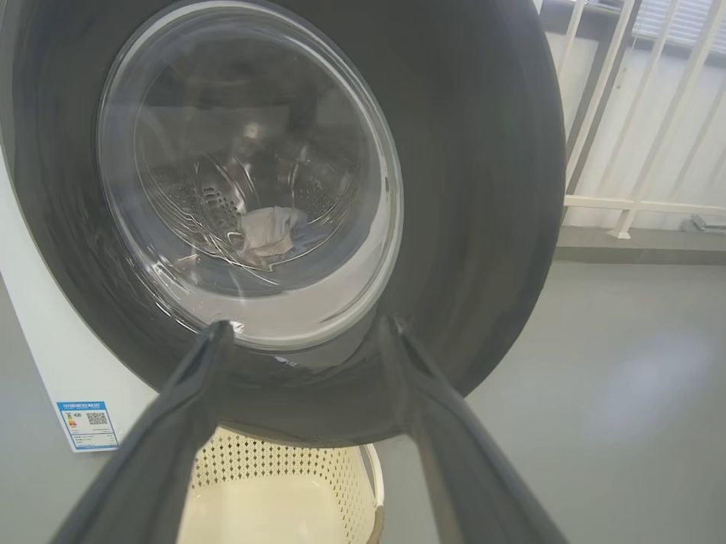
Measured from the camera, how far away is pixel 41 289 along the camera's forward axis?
36.8cm

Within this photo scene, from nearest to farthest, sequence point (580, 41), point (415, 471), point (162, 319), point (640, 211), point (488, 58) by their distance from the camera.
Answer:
point (488, 58), point (162, 319), point (415, 471), point (580, 41), point (640, 211)

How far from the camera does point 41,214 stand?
0.31 m

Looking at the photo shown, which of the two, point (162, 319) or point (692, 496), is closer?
point (162, 319)

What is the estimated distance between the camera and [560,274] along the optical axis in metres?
1.30

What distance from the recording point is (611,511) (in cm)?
58.6

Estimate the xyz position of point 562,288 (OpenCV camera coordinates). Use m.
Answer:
(0.616, 0.050, 1.228)

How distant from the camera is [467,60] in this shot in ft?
0.65

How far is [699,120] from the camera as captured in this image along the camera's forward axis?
1.28 meters

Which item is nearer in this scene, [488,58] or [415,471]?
[488,58]

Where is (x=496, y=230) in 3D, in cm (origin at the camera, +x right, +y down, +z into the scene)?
(8.0, -2.5, 23.5)

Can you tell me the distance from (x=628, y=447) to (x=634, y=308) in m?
0.59

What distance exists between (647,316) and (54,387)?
138.5cm

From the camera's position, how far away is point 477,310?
262mm

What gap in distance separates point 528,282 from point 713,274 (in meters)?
1.70

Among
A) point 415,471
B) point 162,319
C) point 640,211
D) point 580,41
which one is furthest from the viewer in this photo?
point 640,211

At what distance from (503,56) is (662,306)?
1305 mm

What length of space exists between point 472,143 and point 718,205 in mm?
1790

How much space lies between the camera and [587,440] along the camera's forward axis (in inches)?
27.73

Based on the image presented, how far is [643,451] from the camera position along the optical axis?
2.298 ft

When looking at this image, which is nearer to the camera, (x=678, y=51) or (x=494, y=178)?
(x=494, y=178)

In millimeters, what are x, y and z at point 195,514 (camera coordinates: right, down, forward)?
(-229, 335, 484)

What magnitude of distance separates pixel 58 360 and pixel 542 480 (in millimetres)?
726
